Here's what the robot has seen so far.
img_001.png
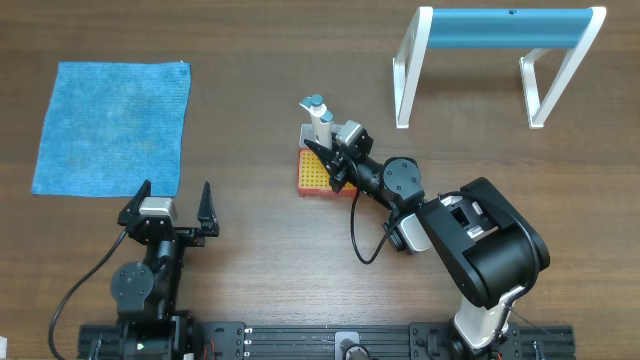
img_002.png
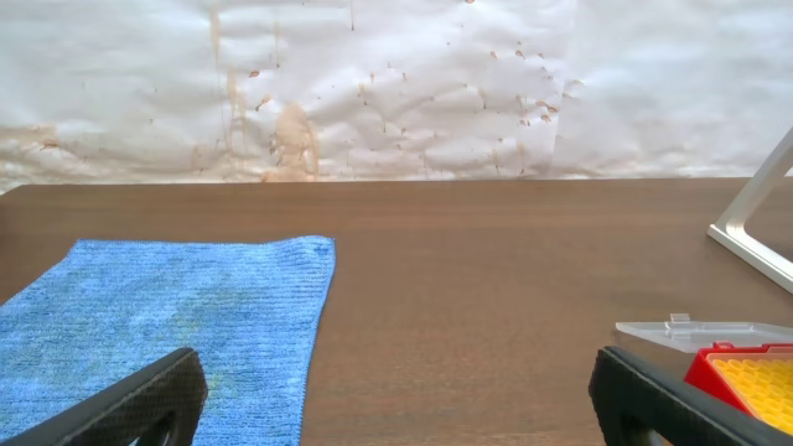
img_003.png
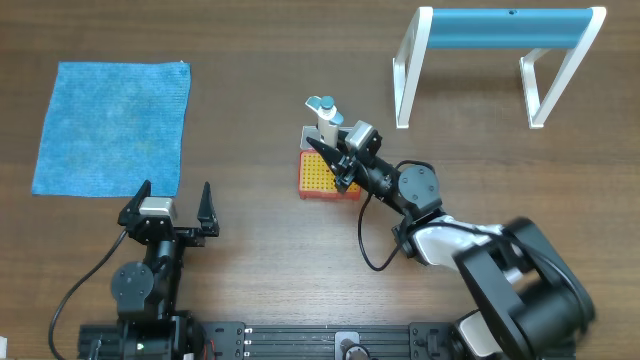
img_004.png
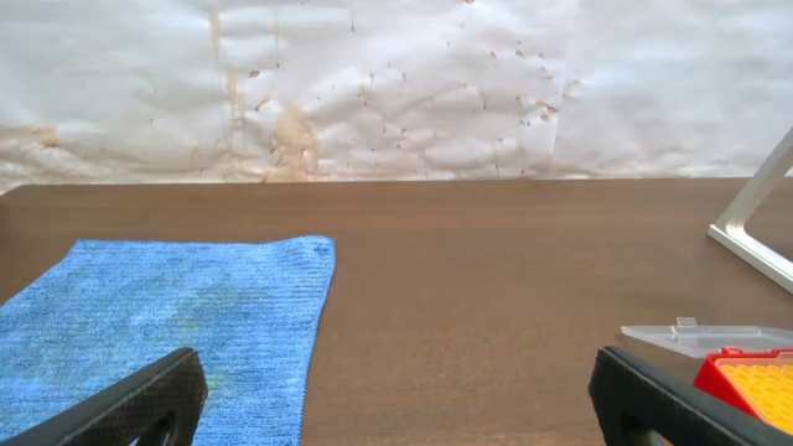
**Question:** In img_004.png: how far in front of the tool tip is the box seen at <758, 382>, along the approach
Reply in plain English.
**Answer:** Around 10.8 centimeters forward.

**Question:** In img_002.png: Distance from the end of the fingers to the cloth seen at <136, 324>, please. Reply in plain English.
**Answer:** approx 33.3 centimeters

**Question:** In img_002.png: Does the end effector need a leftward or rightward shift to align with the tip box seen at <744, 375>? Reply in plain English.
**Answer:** Should be right.

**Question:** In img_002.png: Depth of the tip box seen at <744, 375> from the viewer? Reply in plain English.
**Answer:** 23.4 centimeters from the camera.

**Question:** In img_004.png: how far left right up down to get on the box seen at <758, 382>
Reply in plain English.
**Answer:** Shift it 20.7 centimeters right and 10.9 centimeters down.

